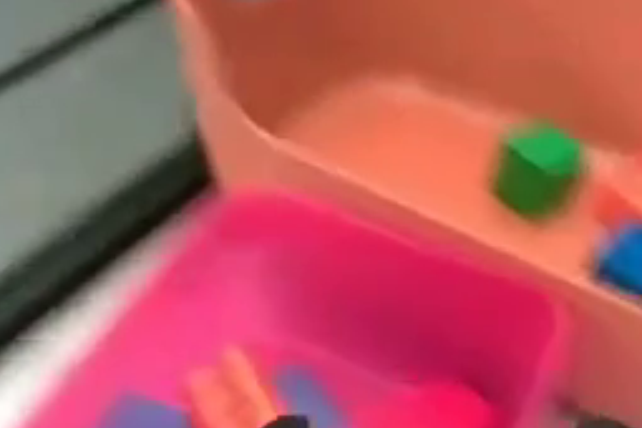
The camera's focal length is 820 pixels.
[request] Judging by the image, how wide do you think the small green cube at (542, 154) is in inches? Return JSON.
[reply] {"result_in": 1.4}
